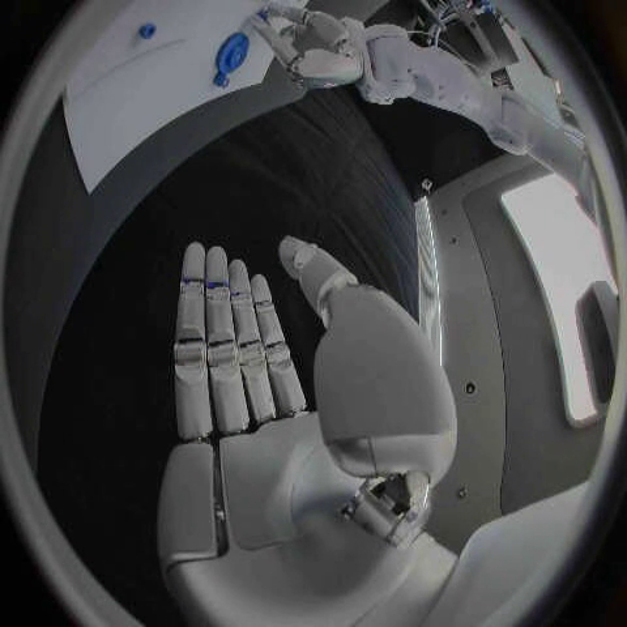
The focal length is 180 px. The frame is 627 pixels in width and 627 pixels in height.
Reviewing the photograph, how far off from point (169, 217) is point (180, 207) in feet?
0.105

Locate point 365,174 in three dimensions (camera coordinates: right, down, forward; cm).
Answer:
(39.2, -76.4, 103.9)

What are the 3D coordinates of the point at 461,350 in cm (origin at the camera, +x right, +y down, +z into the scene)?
(121.0, 24.0, 106.5)

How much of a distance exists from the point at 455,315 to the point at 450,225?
82.3cm

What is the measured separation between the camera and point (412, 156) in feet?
4.869

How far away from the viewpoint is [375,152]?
49.26 inches

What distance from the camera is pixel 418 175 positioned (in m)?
1.632

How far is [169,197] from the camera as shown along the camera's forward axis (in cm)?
26.8

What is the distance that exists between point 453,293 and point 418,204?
111.1 cm

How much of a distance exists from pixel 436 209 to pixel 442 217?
0.134 meters

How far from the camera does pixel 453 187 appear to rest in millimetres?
1439

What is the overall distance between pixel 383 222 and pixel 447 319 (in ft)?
2.877

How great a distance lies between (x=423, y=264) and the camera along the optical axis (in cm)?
145.7

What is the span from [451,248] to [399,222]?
650mm

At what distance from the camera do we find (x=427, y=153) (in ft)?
4.510

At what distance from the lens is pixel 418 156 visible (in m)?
1.450

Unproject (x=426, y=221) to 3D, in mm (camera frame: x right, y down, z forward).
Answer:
(1353, -837, 1648)

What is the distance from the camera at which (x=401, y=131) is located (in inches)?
51.98
